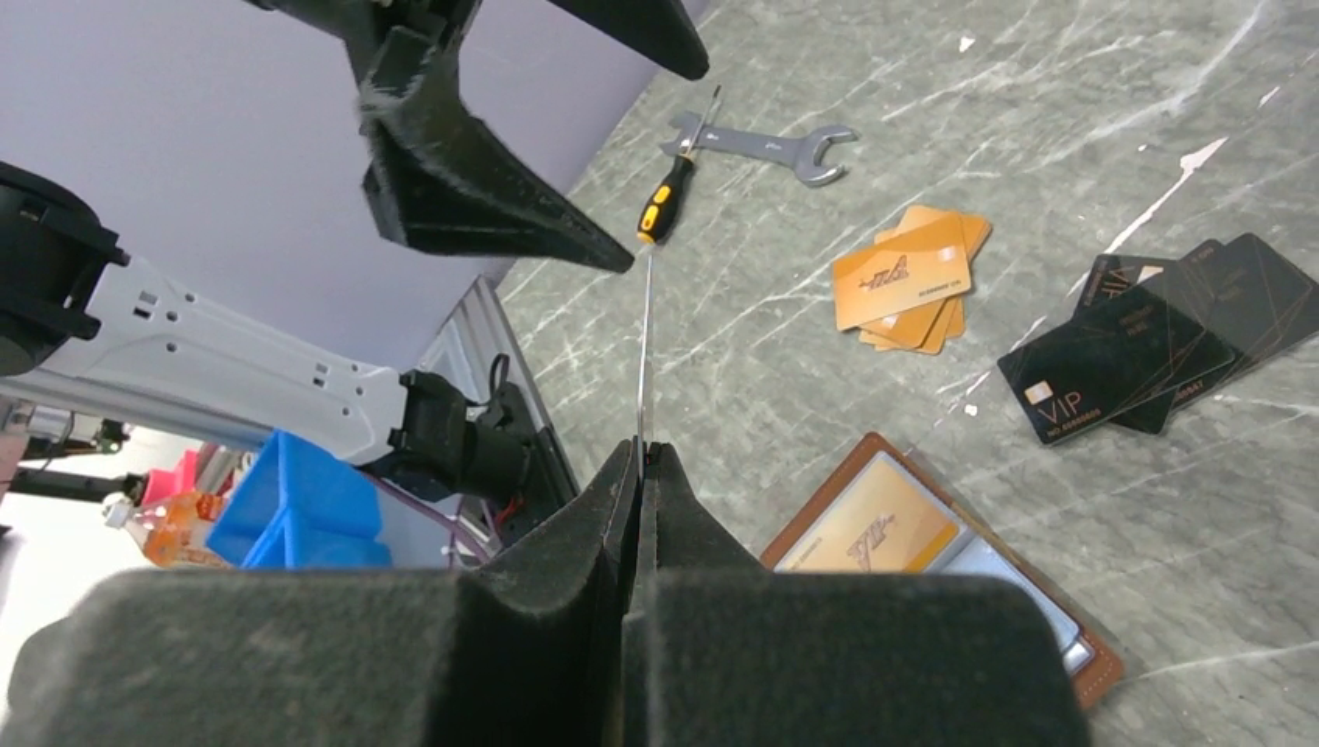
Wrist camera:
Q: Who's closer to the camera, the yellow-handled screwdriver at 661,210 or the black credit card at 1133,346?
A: black credit card
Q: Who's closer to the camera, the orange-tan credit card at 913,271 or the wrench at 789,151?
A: orange-tan credit card
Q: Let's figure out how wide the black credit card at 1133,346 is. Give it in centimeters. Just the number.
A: 5.2
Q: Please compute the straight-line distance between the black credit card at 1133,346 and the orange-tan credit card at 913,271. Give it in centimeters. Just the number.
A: 12.8
